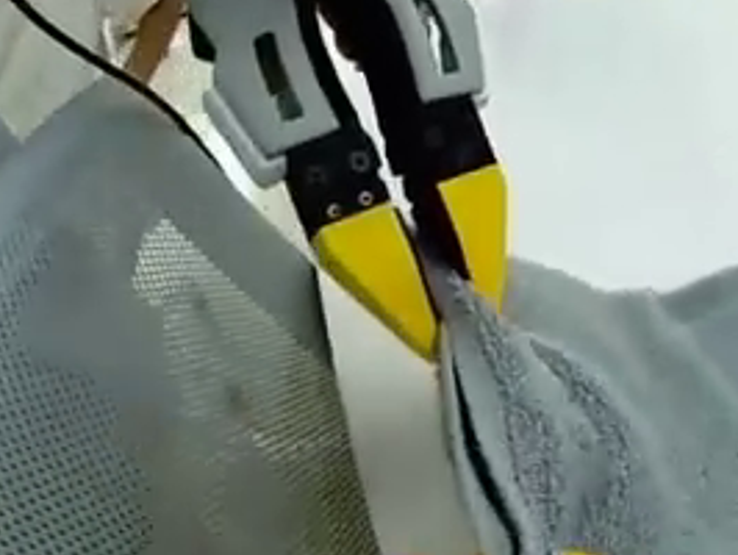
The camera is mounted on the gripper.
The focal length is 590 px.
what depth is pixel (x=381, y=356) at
Around 292 millimetres
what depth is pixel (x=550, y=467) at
Around 130 millimetres
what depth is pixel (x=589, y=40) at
Around 555 millimetres
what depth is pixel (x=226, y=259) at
Around 293 millimetres
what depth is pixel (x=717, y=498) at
Around 179 millimetres
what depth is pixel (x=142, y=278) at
Around 239 millimetres
